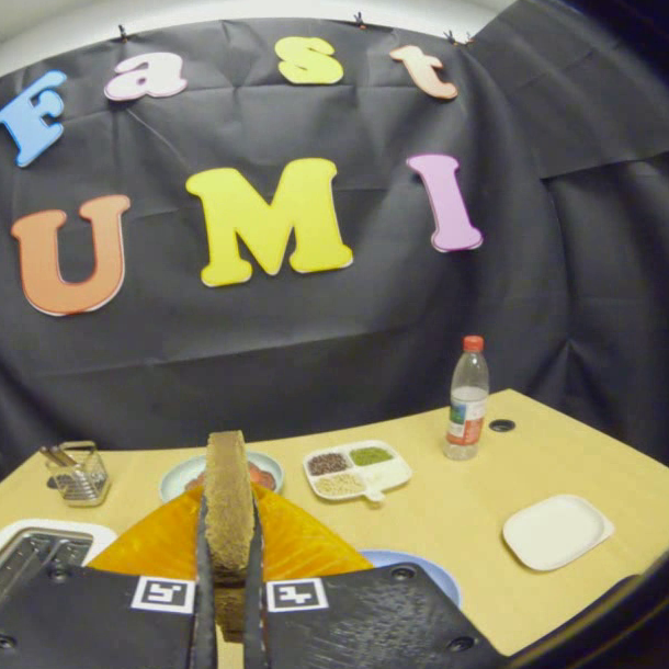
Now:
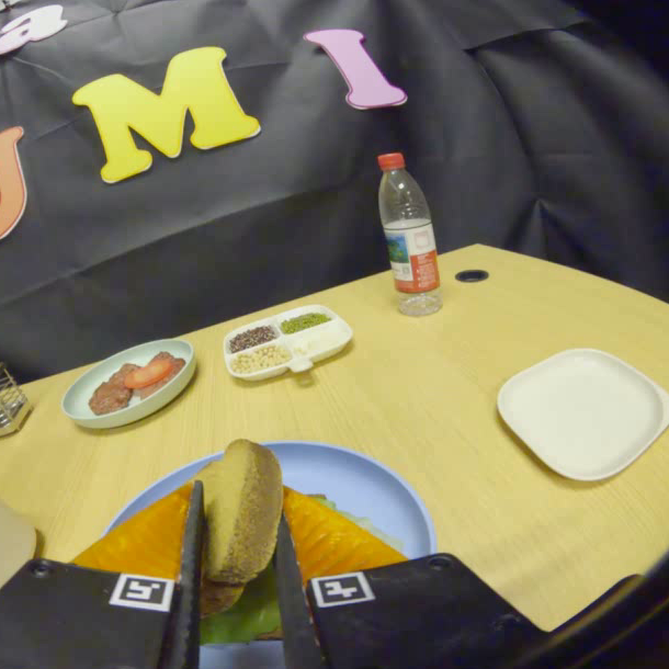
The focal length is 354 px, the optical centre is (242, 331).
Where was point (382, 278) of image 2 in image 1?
[430, 419]
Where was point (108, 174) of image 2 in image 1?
[208, 277]
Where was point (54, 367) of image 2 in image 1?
[123, 442]
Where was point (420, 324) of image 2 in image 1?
[459, 467]
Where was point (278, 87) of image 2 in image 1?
[375, 216]
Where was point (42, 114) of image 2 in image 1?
[150, 189]
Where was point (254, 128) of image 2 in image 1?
[348, 259]
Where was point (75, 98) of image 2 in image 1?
[188, 184]
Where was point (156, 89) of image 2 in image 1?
[267, 197]
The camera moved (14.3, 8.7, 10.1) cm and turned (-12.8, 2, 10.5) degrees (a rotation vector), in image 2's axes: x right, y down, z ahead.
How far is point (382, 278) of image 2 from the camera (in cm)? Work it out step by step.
Same point in image 1: (430, 419)
Lens distortion: too large to triangulate
Estimated depth ≈ 59.9 cm
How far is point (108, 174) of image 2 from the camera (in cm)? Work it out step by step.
Same point in image 1: (208, 277)
Lens distortion: too large to triangulate
Estimated depth ≈ 63.8 cm
